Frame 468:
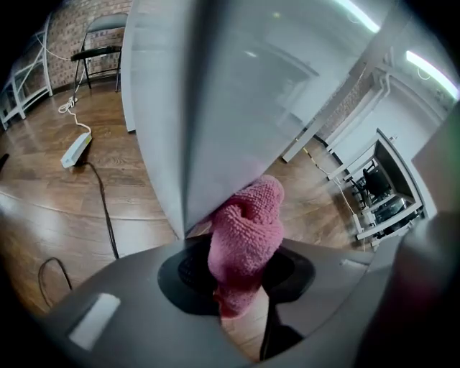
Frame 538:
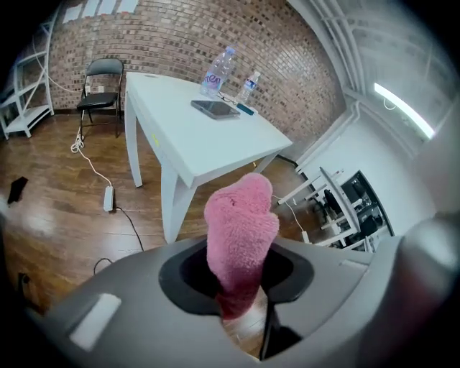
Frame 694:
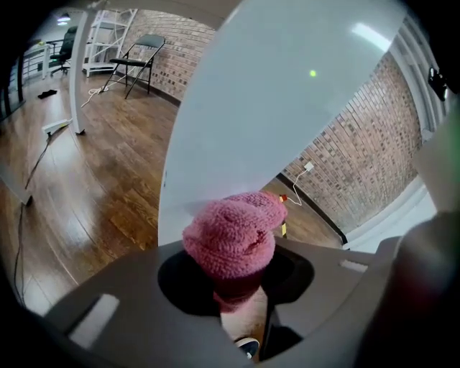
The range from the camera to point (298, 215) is 1.017 m.
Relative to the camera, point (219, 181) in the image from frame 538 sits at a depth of 1.195 m.
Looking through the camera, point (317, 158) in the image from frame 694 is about 1.032 m away.
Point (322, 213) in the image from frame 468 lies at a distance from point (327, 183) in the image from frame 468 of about 0.550 m.
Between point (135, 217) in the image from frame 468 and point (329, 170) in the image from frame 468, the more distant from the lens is point (329, 170) in the image from frame 468.
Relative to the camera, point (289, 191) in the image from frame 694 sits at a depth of 1.264 m.
